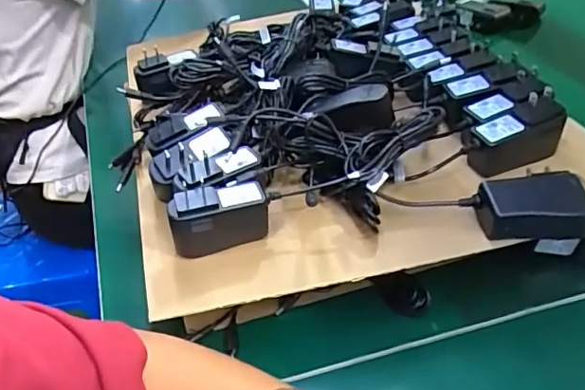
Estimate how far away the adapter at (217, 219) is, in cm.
40.8
